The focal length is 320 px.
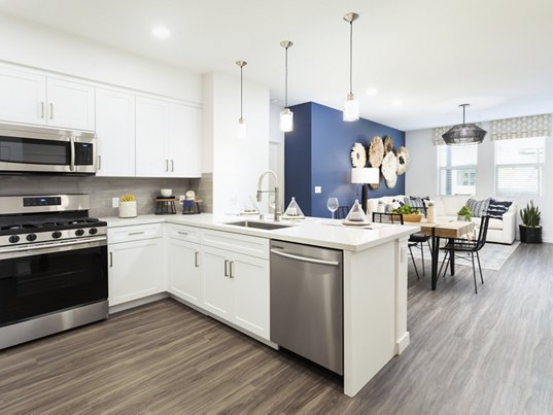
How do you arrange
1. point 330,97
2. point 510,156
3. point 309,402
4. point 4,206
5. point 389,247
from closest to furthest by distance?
point 309,402, point 389,247, point 4,206, point 330,97, point 510,156

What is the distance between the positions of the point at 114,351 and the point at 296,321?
1.44m

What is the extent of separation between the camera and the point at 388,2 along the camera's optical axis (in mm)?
2530

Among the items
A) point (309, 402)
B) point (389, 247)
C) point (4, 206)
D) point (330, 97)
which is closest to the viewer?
point (309, 402)

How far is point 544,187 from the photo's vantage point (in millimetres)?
6716

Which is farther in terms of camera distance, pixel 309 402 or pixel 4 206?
pixel 4 206

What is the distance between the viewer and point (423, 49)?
3403mm

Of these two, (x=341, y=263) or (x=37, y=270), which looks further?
(x=37, y=270)

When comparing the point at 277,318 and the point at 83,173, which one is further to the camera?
the point at 83,173

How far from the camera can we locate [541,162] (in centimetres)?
675

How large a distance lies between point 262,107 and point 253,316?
120 inches

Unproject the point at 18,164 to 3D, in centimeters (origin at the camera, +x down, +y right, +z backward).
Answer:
(-37, -218, -278)

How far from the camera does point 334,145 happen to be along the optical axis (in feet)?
19.4

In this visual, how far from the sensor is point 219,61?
146 inches

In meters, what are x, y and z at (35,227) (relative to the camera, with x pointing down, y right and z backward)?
(0.16, -1.94, -2.65)

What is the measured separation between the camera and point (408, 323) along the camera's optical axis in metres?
2.90

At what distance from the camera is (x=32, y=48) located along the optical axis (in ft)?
9.54

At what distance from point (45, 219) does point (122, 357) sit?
158 cm

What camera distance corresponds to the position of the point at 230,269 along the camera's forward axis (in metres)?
2.73

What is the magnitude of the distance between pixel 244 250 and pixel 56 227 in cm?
160

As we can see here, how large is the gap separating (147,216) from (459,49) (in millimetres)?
3912

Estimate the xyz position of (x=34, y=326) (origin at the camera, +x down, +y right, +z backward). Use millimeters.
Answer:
(959, -1939, -2641)

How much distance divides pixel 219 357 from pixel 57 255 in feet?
5.31
